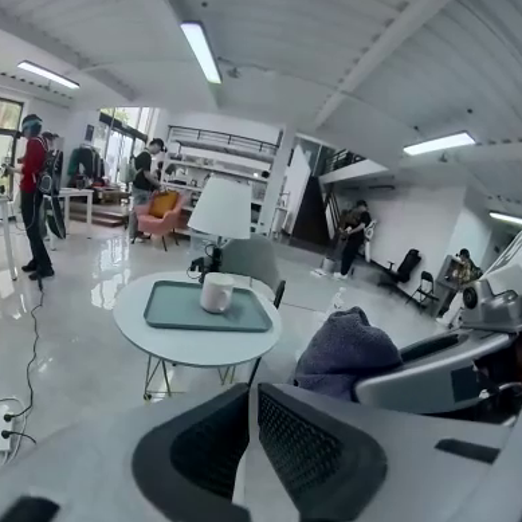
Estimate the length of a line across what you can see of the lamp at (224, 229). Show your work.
Physical span ≈ 17.3 cm
Endpoints: (192, 228), (248, 230)
Span in pixels = √((248 − 192)² + (230 − 228)²) = 56 px
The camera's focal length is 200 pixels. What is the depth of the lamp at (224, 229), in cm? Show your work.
Depth = focal length × physical span ÷ span in pixels = 200 × 17.3 ÷ 56 = 61.8 cm
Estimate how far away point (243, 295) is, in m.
0.708
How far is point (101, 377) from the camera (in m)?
0.884
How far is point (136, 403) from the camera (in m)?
0.835
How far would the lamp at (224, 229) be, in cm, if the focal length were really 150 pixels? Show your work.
Depth = focal length × physical span ÷ span in pixels = 150 × 17.3 ÷ 56 = 46.3 cm
